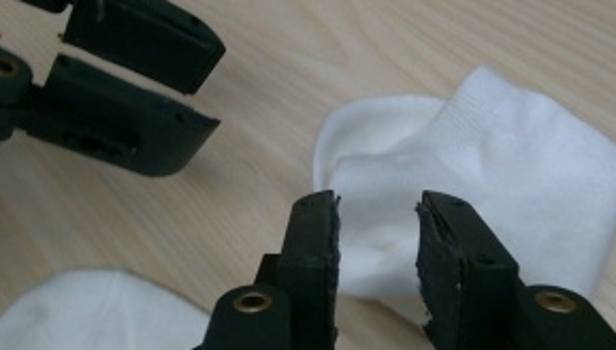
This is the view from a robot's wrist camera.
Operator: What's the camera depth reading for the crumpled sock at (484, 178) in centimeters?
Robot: 14.2
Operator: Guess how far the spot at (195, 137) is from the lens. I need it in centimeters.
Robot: 12.4
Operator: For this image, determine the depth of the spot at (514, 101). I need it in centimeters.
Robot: 14.9
